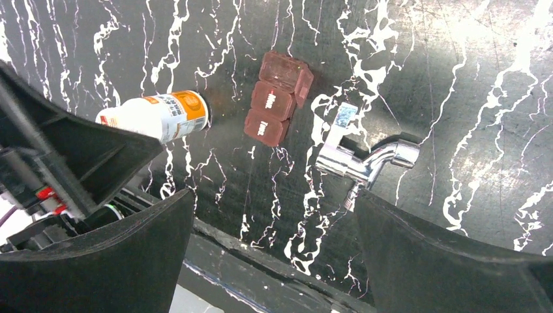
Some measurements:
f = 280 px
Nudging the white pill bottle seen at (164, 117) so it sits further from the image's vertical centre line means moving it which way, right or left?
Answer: left
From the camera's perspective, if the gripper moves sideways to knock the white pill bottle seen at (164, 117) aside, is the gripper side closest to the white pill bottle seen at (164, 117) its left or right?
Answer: left
